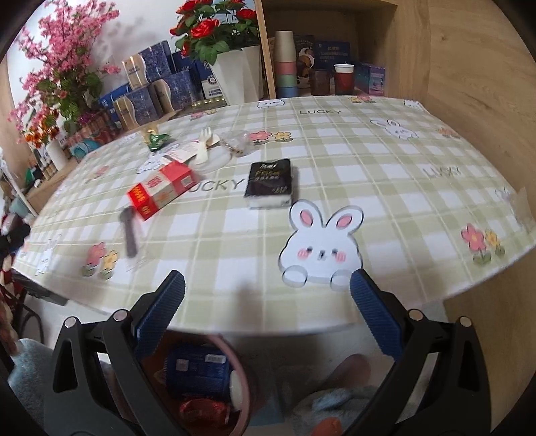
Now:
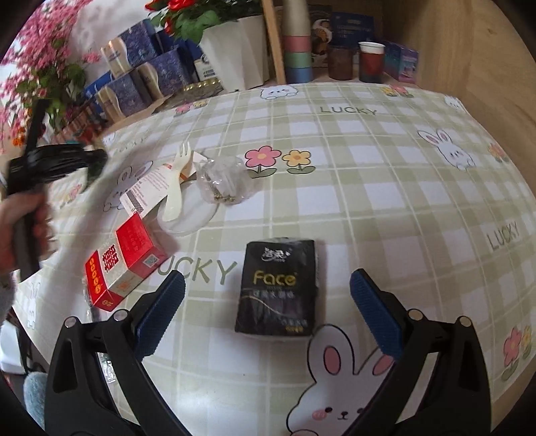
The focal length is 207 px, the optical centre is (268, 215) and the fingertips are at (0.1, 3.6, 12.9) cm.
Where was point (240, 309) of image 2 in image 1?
[247, 189]
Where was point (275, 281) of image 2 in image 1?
[268, 174]
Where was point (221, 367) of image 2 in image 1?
[232, 229]
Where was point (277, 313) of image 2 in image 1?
[269, 185]
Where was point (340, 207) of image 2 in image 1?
[307, 153]
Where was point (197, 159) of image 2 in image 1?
[216, 137]
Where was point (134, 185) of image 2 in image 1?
[168, 152]
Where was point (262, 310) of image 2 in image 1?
[260, 185]
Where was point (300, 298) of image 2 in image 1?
[282, 178]
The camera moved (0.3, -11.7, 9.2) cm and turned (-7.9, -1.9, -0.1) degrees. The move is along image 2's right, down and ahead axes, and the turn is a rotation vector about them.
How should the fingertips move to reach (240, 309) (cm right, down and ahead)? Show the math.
Match in image 1: (247, 189)
Lens distortion: small
Without the rotation = (247, 189) rotated by (7.9, 1.9, 0.1) degrees = (254, 159)
Disparity in y = 159 − 309 = -150 px
Pixels from centre = 159 − 215 = -56 px
Depth = (focal length × move down − pixels from centre × move ahead) / disparity = (207 × (-11.7) − (-56) × 9.2) / (-150) = (-2421.9 − (-515.2)) / (-150) = -1906.7 / (-150) = 12.7 cm
Right of the camera ≈ -1.9 cm
Down from the camera ≈ 6.3 cm
From the fingertips = (right, down, depth) − fingertips = (-1.9, 6.3, 12.7) − (0.1, 3.6, 12.9) = (-2.0, 2.7, -0.2) cm
If I closed now, would that point be between the fingertips? no
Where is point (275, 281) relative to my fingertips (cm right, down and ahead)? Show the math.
Match in image 1: (268, 174)
Lens distortion: small
Without the rotation = (268, 174) rotated by (7.9, 1.9, 0.1) degrees = (275, 143)
Disparity in y = 143 − 281 = -138 px
Pixels from centre = 143 − 215 = -72 px
Depth = (focal length × move down − pixels from centre × move ahead) / disparity = (207 × (-11.7) − (-72) × 9.2) / (-138) = (-2421.9 − (-662.4)) / (-138) = -1759.5 / (-138) = 12.8 cm
Right of the camera ≈ 0.5 cm
Down from the camera ≈ 4.3 cm
From the fingertips = (right, down, depth) − fingertips = (0.5, 4.3, 12.8) − (0.1, 3.6, 12.9) = (0.4, 0.7, -0.1) cm
If I closed now, would that point be between the fingertips? yes
